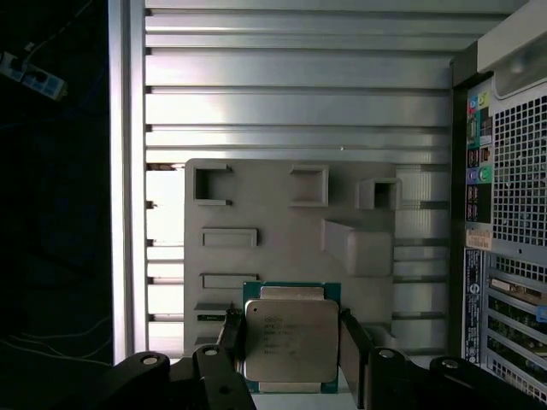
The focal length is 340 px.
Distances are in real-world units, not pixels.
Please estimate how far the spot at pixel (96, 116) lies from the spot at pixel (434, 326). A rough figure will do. 48 inches
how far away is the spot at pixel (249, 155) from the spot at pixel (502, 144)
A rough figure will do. 9 inches
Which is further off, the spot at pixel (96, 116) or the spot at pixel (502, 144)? the spot at pixel (96, 116)
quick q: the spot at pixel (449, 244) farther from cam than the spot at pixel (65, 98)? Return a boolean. false
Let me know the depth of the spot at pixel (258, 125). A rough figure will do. 14 inches
